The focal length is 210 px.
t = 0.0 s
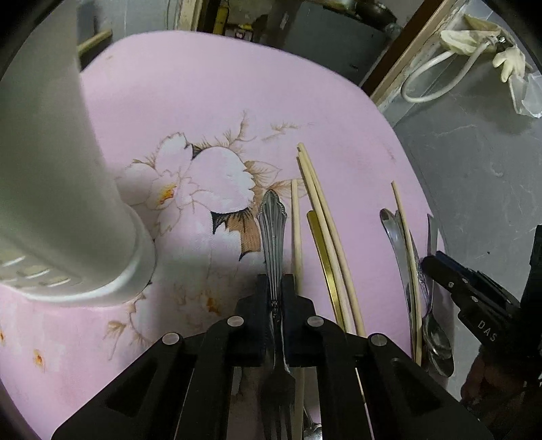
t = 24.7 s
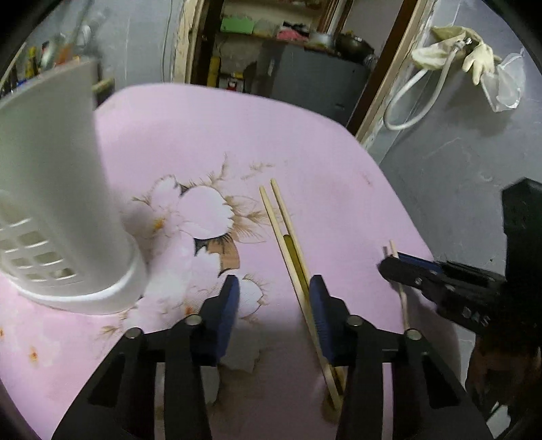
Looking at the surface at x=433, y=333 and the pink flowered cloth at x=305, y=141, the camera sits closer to the surface at x=433, y=333.
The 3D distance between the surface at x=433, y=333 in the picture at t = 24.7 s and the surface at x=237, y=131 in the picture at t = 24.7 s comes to 12 in.
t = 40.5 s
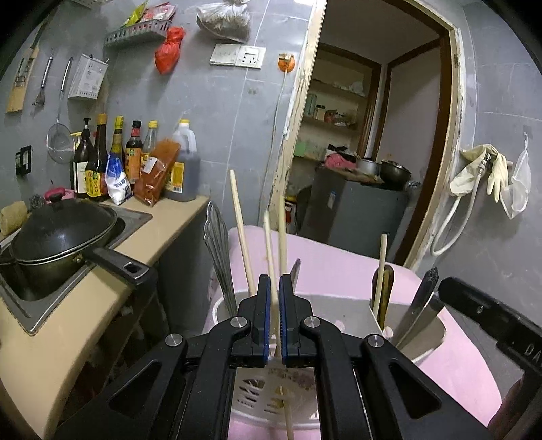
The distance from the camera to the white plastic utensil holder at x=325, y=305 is 6 in.
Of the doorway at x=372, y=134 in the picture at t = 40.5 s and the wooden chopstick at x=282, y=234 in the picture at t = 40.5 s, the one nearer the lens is the wooden chopstick.
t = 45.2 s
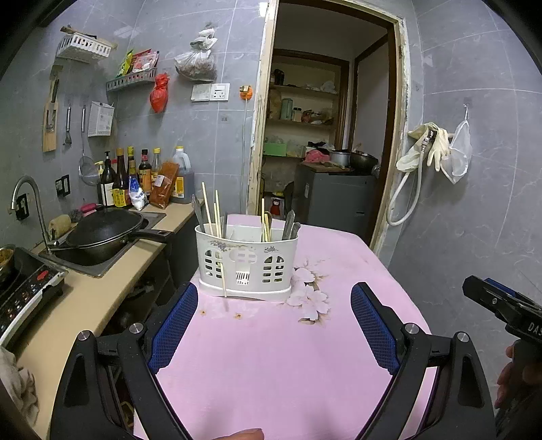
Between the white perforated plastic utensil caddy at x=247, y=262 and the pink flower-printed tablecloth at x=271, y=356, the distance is 6 in.
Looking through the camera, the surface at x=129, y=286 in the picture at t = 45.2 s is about 14 in away.
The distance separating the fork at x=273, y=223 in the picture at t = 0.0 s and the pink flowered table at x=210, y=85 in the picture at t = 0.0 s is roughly 6 in.
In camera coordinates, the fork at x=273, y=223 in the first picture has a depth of 5 in.
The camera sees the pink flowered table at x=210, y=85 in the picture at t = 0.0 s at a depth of 7 in.
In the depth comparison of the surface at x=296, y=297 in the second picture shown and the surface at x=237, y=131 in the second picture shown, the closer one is the surface at x=296, y=297 in the second picture shown.
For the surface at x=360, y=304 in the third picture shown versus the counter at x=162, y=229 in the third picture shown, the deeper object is the counter at x=162, y=229 in the third picture shown.
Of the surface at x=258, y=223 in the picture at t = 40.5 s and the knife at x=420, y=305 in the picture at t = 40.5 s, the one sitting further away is the surface at x=258, y=223 in the picture at t = 40.5 s.
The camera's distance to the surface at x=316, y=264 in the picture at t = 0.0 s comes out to 5 in.
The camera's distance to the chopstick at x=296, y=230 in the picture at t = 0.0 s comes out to 5 in.
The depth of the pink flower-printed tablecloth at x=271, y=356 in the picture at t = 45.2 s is 11 in.
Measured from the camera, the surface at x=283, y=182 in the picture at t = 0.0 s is 6 in away.
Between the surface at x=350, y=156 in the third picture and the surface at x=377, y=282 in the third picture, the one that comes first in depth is the surface at x=377, y=282 in the third picture.
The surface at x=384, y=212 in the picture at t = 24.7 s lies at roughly 8 in from the camera.
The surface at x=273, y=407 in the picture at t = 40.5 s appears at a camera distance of 4 in.
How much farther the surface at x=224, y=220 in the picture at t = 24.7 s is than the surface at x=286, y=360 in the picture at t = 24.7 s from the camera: 2 in.
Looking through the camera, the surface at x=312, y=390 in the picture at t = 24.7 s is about 4 in away.
